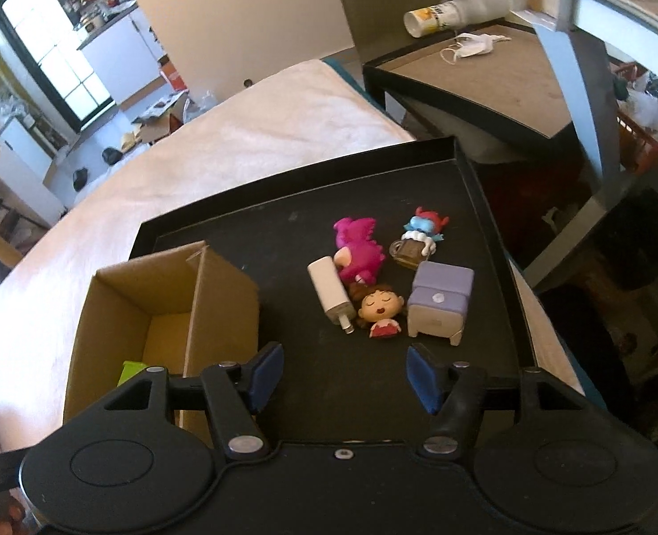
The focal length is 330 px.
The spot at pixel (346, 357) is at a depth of 0.243 meters.
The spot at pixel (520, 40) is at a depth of 0.444 meters.
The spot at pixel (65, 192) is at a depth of 1.616 meters.
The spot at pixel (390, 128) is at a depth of 0.345 meters.
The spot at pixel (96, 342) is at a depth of 0.247 meters.
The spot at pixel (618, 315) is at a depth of 0.447 meters.
